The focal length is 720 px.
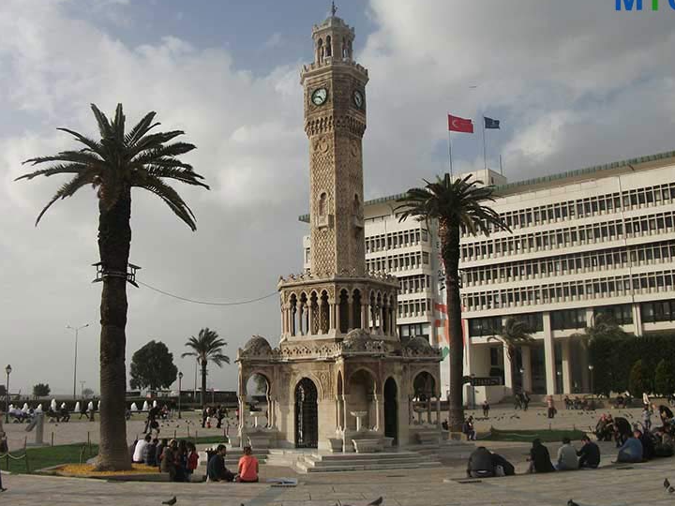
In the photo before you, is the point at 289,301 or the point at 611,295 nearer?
the point at 289,301

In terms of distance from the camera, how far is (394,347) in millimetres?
38126

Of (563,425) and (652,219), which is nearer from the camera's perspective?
(563,425)

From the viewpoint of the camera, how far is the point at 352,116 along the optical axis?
3961 centimetres

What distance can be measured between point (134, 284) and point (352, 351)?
11.5 m

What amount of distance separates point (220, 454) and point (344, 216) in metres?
18.0

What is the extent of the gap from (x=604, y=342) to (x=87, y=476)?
2406 inches

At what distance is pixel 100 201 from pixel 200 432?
92.5 ft

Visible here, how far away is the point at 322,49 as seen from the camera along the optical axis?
4063 centimetres

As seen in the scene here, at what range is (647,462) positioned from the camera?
2389 centimetres

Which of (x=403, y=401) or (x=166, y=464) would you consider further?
(x=403, y=401)

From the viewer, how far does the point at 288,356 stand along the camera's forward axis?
37069mm

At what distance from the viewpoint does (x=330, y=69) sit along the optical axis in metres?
39.5

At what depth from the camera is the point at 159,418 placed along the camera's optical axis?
6569 centimetres

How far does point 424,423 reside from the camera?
135 feet

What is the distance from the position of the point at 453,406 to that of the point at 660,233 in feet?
154

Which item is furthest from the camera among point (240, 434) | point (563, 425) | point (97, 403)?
point (97, 403)

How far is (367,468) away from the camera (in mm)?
30394

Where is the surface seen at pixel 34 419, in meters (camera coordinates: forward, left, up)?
(39.58, 16.82, -9.23)

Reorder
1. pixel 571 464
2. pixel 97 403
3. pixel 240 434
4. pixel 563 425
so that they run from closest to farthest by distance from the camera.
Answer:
1. pixel 571 464
2. pixel 240 434
3. pixel 563 425
4. pixel 97 403

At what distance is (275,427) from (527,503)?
2247 cm

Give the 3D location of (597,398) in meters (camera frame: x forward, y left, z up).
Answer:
(73.87, -26.59, -14.90)

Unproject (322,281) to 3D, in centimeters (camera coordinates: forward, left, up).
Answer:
(3714, 75, -148)
